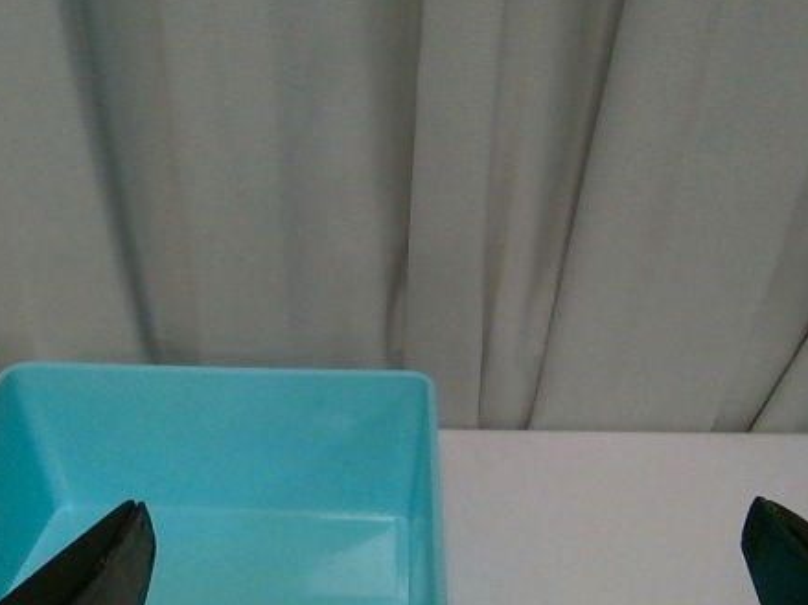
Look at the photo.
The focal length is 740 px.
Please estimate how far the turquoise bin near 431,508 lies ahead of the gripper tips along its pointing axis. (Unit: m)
About 0.161 metres.
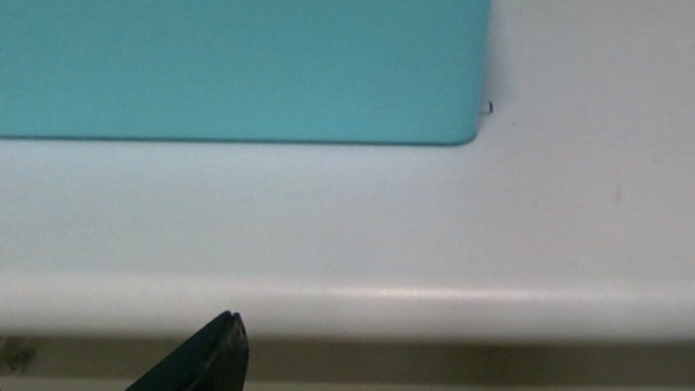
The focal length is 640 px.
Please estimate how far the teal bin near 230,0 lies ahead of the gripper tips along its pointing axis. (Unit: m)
About 0.197 metres.
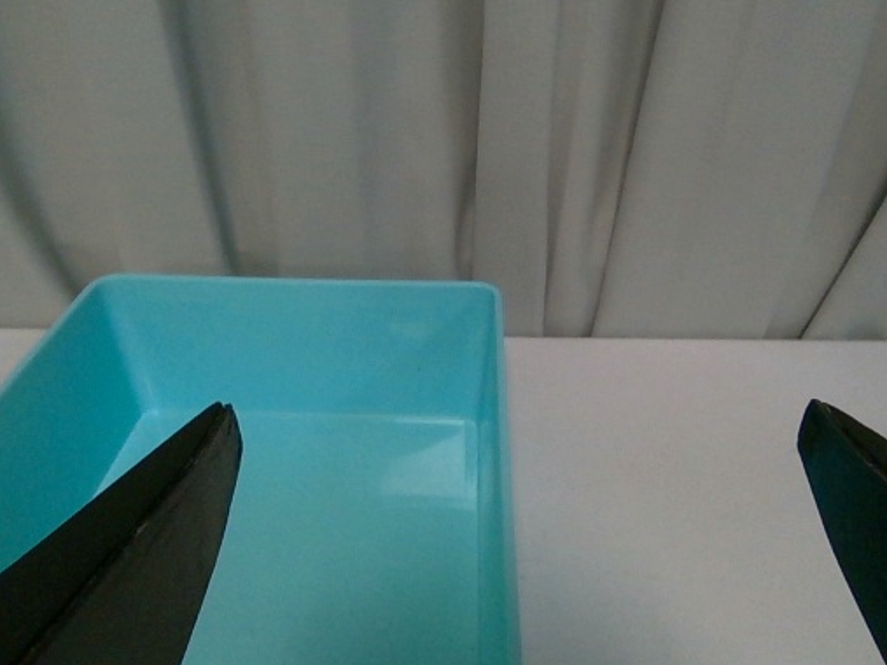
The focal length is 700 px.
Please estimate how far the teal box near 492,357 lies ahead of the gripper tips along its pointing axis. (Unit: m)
About 0.223 metres.
